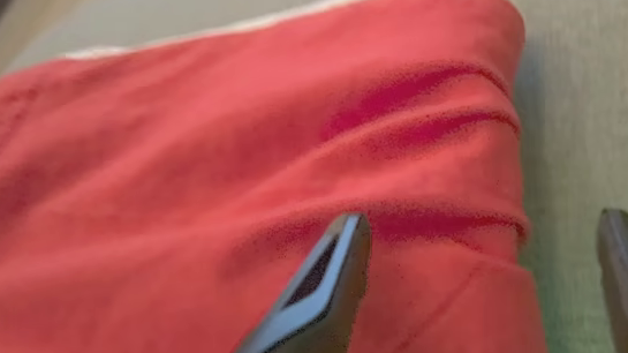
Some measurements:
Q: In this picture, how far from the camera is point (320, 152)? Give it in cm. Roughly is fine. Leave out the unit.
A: 13
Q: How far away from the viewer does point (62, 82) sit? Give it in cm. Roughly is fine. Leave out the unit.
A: 18
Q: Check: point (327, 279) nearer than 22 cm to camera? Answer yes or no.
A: Yes.
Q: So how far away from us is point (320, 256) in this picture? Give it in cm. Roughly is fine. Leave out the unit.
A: 10
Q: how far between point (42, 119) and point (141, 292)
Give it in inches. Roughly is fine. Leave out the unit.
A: 3
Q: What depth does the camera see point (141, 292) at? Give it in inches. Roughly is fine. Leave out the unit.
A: 5
